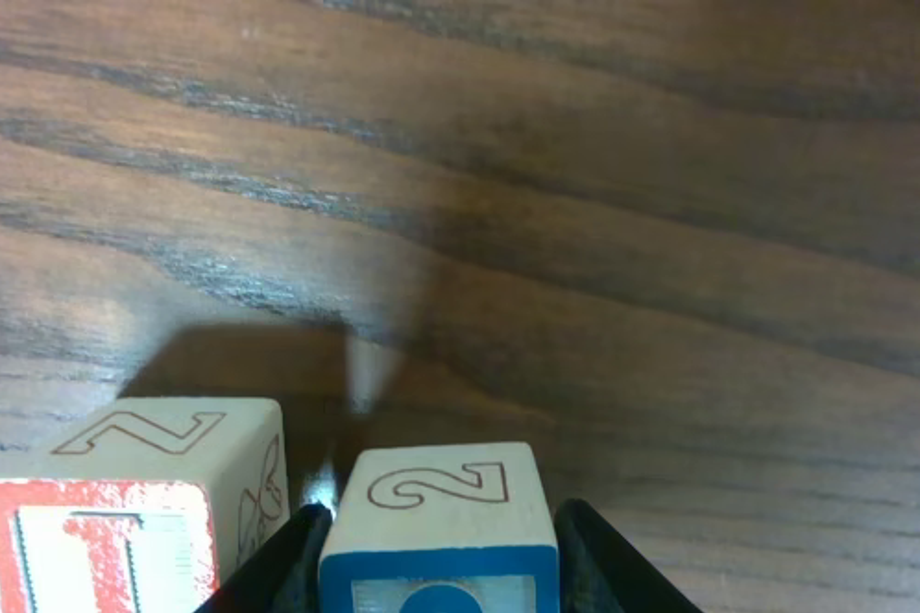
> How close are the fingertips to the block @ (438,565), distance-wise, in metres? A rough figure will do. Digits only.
0.02
